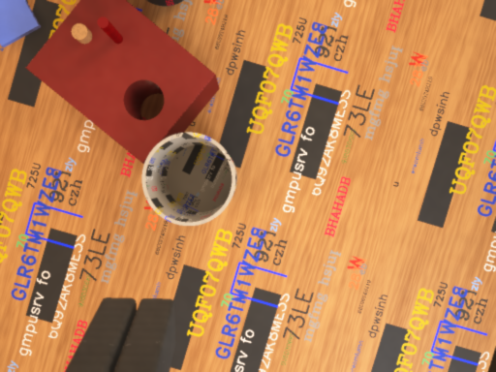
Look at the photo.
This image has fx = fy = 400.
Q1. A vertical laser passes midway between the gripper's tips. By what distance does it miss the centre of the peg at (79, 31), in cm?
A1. about 16 cm

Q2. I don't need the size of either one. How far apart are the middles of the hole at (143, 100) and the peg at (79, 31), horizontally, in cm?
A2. about 6 cm

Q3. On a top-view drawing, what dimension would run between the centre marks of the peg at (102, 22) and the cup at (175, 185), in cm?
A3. about 11 cm

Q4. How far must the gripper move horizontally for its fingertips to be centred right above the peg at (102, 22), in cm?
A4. about 15 cm

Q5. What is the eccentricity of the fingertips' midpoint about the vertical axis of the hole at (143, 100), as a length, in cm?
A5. about 10 cm

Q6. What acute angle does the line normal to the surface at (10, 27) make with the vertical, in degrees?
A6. about 0 degrees

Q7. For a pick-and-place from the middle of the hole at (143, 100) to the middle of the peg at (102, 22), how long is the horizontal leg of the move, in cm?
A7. about 5 cm

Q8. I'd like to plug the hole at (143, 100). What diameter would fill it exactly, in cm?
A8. about 3 cm

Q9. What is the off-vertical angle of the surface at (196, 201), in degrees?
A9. about 90 degrees

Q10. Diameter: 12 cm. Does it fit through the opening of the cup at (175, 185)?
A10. no

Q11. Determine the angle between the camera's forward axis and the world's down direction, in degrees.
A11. about 2 degrees

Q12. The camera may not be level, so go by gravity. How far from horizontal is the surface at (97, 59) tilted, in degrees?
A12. about 0 degrees

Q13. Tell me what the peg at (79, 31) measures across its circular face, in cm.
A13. about 1 cm

